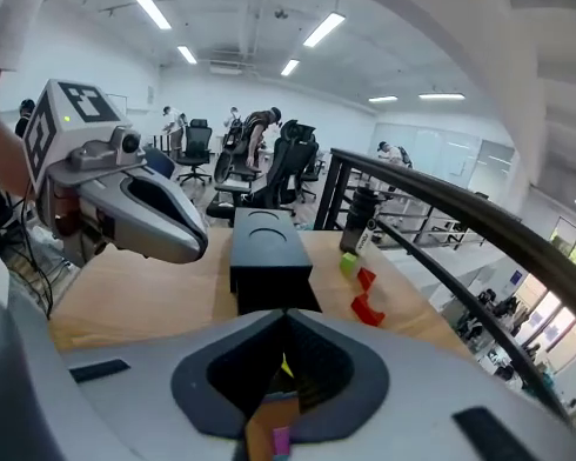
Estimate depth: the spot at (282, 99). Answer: About 505 centimetres
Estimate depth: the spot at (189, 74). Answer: About 404 centimetres
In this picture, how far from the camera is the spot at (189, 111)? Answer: About 463 centimetres
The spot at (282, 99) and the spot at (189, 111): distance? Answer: About 311 centimetres
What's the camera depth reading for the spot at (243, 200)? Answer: About 140 centimetres
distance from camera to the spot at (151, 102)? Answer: About 365 centimetres
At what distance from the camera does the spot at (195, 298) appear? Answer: About 29 centimetres
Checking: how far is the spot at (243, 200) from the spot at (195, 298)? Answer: About 118 centimetres
